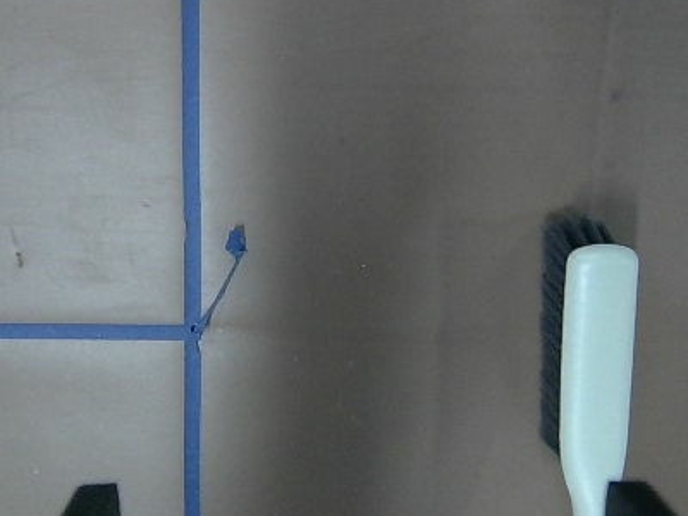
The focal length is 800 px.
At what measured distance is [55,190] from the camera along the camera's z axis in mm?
454

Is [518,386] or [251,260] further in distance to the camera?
[518,386]

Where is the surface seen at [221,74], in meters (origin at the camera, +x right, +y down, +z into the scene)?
(-0.070, -0.104, 0.445)

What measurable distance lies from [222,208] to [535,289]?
194 millimetres

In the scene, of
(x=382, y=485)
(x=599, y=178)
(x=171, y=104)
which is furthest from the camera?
(x=382, y=485)

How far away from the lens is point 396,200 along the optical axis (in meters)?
0.471

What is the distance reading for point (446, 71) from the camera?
454 millimetres

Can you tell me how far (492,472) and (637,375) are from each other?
10.9 centimetres

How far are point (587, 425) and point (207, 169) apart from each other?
0.258m

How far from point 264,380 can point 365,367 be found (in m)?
0.063

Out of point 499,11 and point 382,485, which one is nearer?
point 499,11

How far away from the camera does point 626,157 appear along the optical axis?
0.475 meters

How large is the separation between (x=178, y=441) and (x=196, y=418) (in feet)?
0.063

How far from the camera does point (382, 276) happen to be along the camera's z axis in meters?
0.482

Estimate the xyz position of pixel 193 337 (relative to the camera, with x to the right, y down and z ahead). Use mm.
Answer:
(-91, 48, 482)

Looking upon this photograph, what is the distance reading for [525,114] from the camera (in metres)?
0.464

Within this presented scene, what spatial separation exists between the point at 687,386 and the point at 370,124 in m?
0.260

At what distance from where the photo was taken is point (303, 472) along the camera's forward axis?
20.13 inches

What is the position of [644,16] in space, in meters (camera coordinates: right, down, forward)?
(0.170, -0.137, 0.454)

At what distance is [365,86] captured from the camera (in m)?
0.453

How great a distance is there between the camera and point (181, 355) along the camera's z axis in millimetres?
485

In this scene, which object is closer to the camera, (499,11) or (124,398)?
(499,11)

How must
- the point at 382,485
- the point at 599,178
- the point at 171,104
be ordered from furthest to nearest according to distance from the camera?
1. the point at 382,485
2. the point at 599,178
3. the point at 171,104
